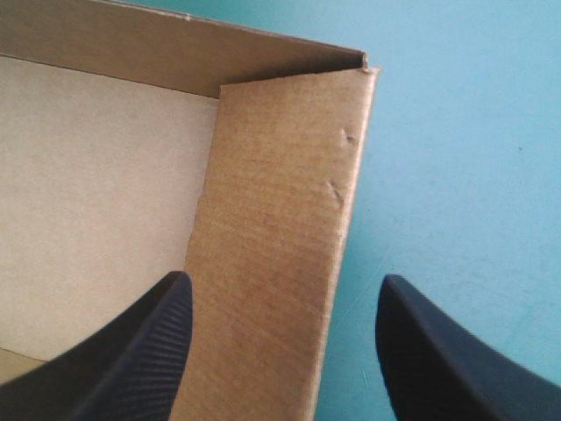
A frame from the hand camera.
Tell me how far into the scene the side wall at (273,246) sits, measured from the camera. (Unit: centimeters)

17.7 cm

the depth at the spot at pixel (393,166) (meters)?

0.257 m

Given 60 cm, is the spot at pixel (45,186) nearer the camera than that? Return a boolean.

true

